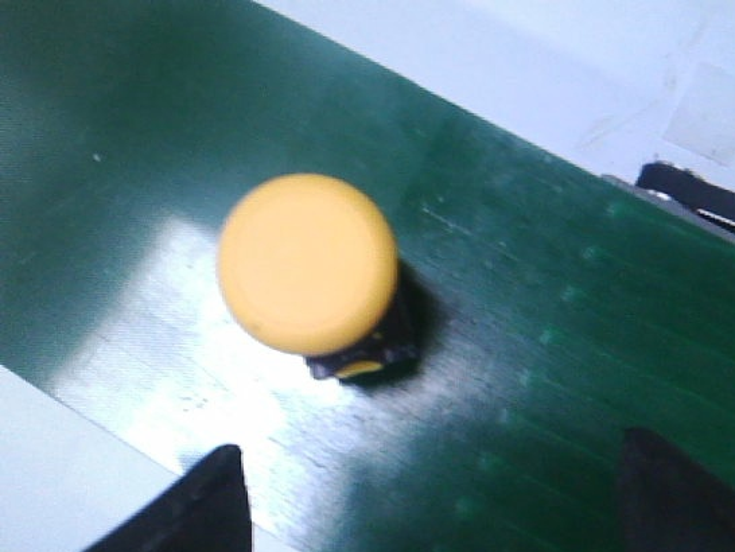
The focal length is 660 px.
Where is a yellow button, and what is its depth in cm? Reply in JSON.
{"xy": [310, 252], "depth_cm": 13.8}
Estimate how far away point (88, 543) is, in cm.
27.3
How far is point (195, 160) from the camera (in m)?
0.223
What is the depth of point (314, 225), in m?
0.139
